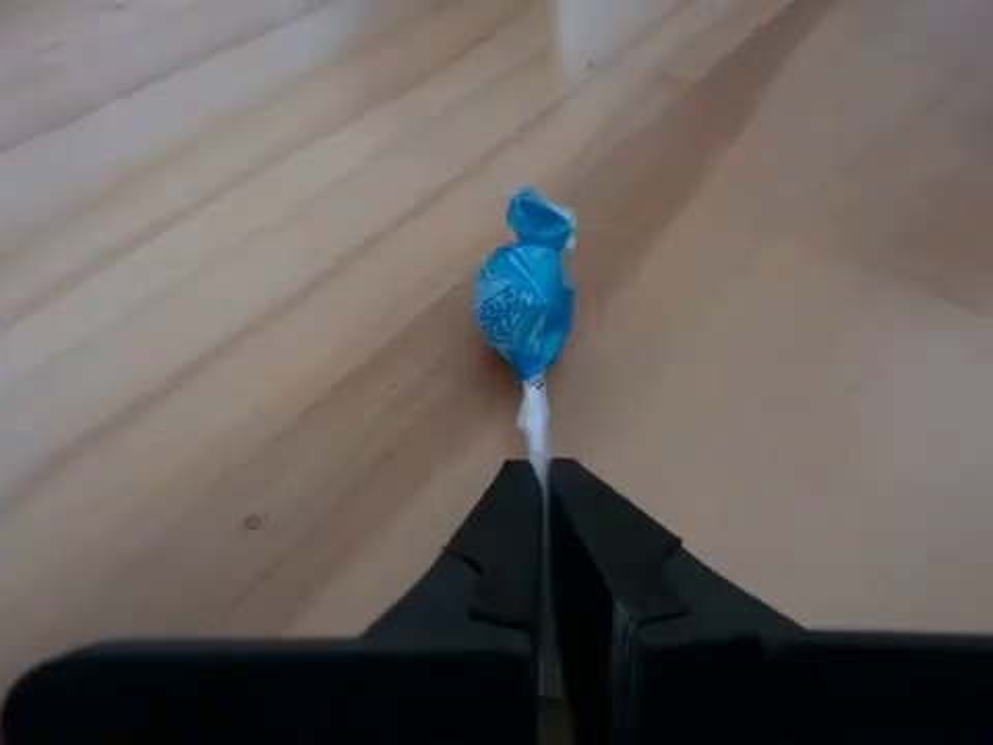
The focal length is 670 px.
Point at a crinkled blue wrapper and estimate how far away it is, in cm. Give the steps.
Pixel: (520, 290)
Edge pixels: (524, 189), (524, 379)
Apparent size = 379 − 189 = 190 px
Physical size ≈ 3.5 cm
Distance = focal length × physical size / apparent size = 670 × 3.5 / 190 = 12.3 cm
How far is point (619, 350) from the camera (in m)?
0.132
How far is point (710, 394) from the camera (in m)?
0.126
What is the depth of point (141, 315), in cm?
13.5
